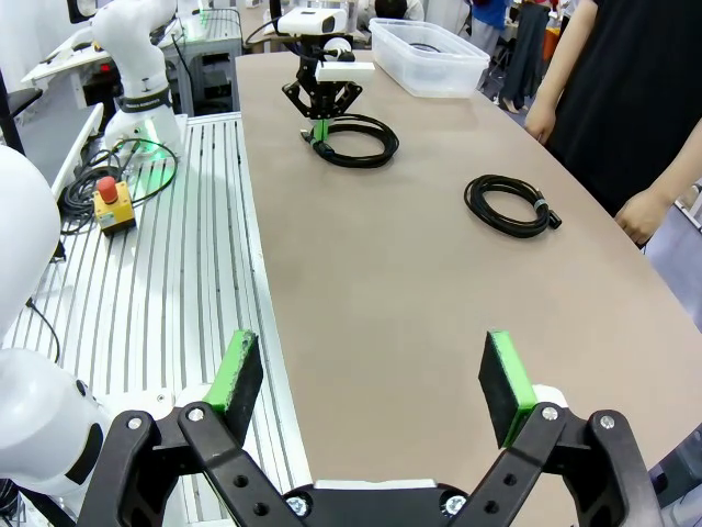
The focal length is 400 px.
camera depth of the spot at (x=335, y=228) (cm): 51.2
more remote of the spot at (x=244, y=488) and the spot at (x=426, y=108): spot at (x=426, y=108)
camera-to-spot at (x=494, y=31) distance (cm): 262.7
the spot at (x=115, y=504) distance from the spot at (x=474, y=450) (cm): 33.1
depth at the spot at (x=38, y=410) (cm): 20.7
